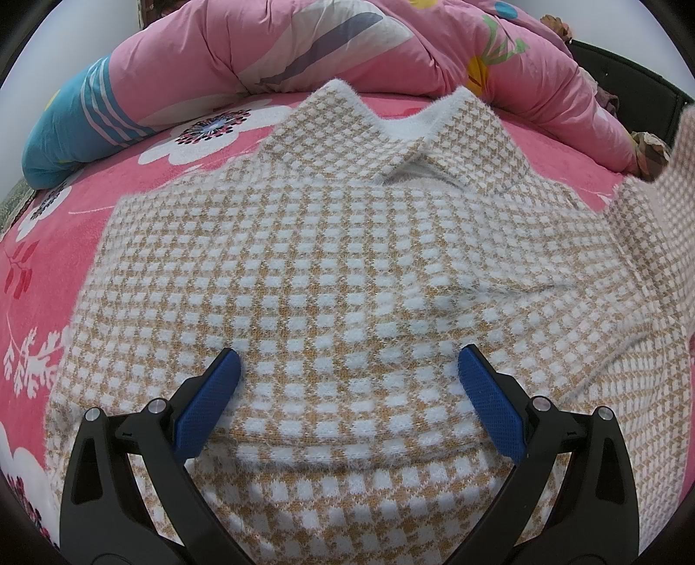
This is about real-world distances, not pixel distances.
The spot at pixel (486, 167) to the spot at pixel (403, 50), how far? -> 11.4 inches
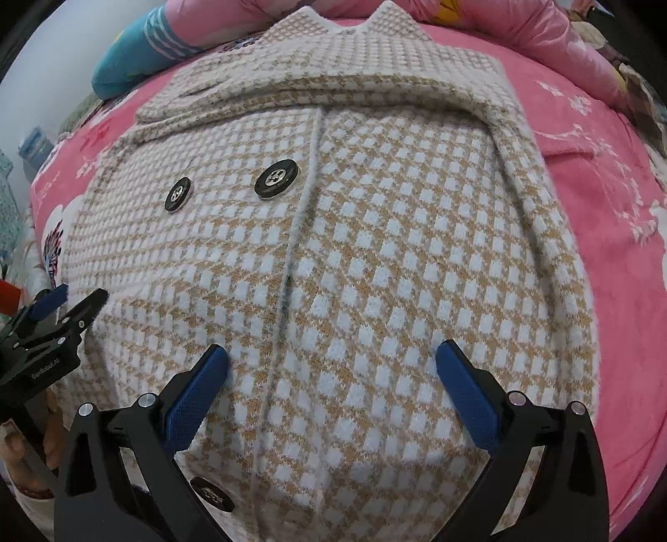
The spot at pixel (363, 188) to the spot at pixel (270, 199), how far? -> 1.9 inches
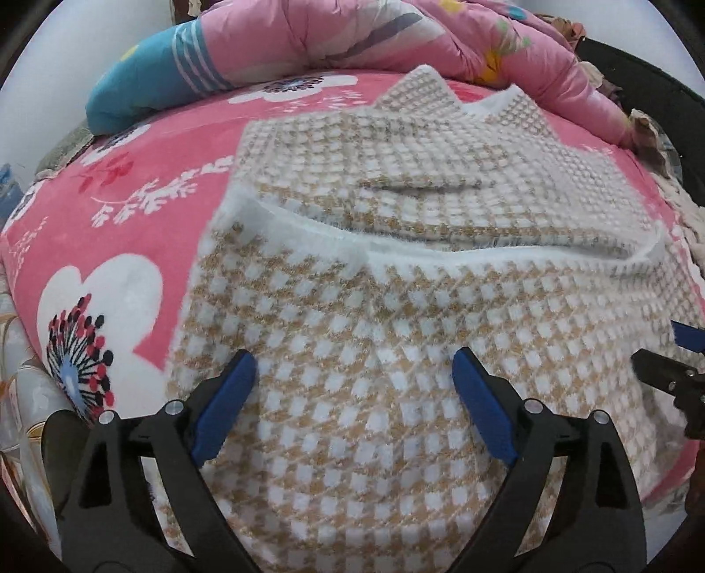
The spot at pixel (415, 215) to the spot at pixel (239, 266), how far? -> 3.7 inches
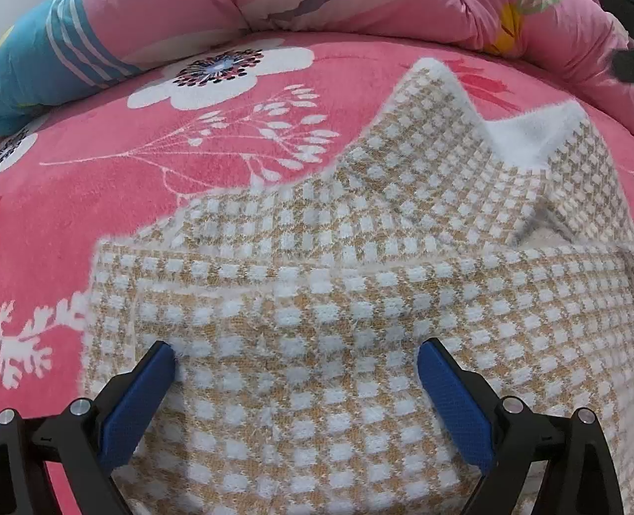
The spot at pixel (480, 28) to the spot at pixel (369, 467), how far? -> 21.0 inches
